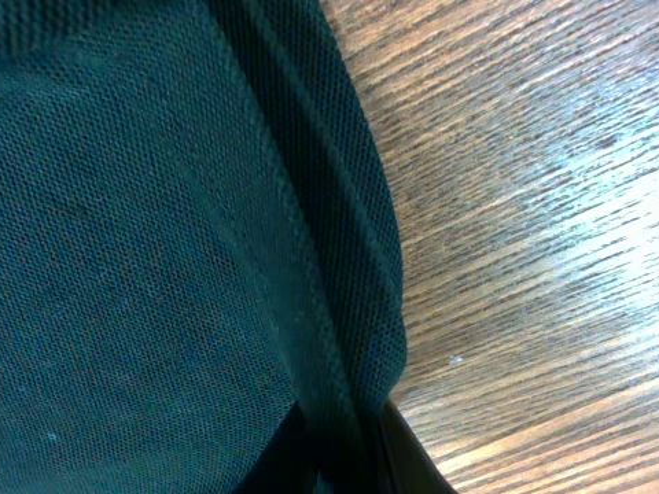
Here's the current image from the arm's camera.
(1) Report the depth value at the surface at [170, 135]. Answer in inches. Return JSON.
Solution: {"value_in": 3.0}
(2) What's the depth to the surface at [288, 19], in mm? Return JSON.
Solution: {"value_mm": 67}
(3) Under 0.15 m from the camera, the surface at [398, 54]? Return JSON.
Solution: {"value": true}
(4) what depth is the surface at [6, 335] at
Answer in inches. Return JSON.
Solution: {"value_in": 3.7}
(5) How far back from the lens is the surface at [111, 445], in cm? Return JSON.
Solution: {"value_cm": 10.5}
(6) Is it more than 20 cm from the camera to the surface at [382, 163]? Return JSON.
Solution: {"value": false}
